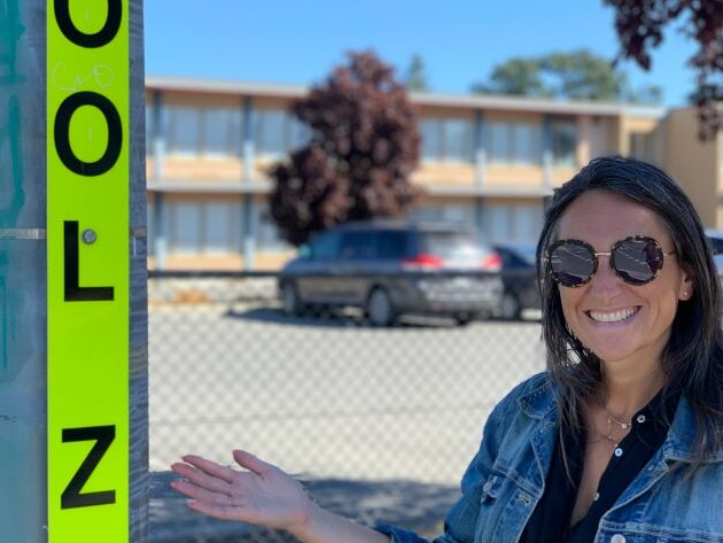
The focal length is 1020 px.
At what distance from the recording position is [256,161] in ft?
106

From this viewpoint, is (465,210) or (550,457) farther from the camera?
(465,210)

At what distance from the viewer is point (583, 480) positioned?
1978 millimetres

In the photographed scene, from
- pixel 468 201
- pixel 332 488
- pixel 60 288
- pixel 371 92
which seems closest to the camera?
pixel 60 288

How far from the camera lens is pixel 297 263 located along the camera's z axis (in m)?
18.8

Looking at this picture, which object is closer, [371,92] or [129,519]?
[129,519]

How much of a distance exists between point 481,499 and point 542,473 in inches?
6.8

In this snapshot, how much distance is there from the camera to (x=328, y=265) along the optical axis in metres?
18.1

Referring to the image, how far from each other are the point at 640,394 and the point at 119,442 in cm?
102

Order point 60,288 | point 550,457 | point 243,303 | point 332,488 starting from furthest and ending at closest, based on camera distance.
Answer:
point 243,303 → point 332,488 → point 550,457 → point 60,288

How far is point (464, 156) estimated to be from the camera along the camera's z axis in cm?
3456

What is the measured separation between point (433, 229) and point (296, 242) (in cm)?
1016

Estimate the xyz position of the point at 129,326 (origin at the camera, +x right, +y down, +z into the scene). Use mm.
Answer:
(-357, 85, 1579)

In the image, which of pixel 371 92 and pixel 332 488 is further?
pixel 371 92

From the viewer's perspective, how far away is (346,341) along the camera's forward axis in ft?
47.2

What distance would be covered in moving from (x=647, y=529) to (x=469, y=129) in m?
33.5

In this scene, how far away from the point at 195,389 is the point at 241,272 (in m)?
4.97

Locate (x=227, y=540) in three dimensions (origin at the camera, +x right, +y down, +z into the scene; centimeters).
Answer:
(-62, 125, 478)

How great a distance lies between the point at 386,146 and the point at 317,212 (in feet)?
9.21

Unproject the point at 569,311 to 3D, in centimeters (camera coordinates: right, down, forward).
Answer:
(42, 8, 207)

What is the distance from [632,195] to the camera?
1.94 m

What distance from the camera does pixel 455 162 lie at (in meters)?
34.4

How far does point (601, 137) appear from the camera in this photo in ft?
120
